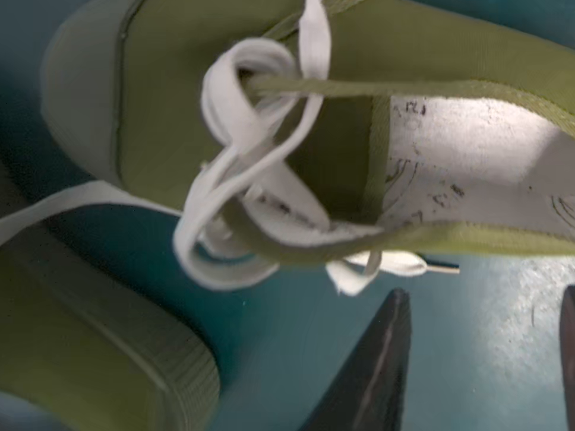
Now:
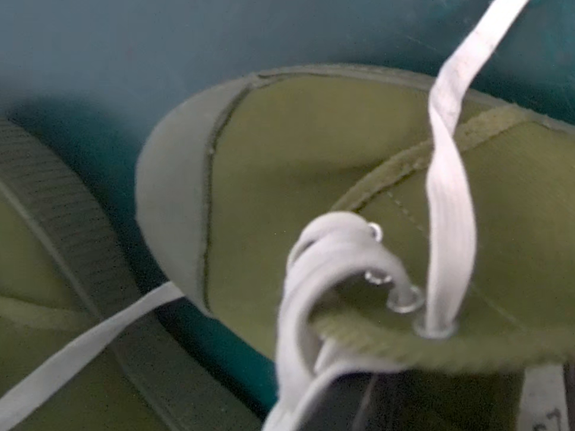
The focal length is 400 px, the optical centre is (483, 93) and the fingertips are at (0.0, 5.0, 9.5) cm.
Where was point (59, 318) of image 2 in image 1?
out of view
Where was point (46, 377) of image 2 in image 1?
out of view
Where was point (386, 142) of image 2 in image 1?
[277, 12]
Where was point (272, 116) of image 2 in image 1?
[180, 2]
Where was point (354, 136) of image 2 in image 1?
[251, 11]
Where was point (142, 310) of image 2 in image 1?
[41, 214]
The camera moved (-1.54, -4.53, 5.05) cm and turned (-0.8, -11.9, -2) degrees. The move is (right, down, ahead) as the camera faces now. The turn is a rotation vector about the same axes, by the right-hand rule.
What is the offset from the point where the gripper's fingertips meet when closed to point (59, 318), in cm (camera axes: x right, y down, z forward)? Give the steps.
Same point in image 1: out of view, so can't triangulate
Depth by eye ≈ 16.1 cm
Right of the camera ≈ -17.2 cm
Down from the camera ≈ 8.5 cm
Offset = (right, down, depth) - fingertips = (-17.2, 8.5, 16.1) - (0.0, 5.0, 9.5) = (-17.2, 3.5, 6.6) cm
Is that point where the fingertips would close? no
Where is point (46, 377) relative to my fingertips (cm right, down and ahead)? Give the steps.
Same point in image 1: out of view, so can't triangulate
Depth by eye ≈ 14.9 cm
Right of the camera ≈ -16.4 cm
Down from the camera ≈ 10.0 cm
Offset = (right, down, depth) - fingertips = (-16.4, 10.0, 14.9) - (0.0, 5.0, 9.5) = (-16.4, 5.0, 5.4) cm
Is that point where the fingertips would close? no
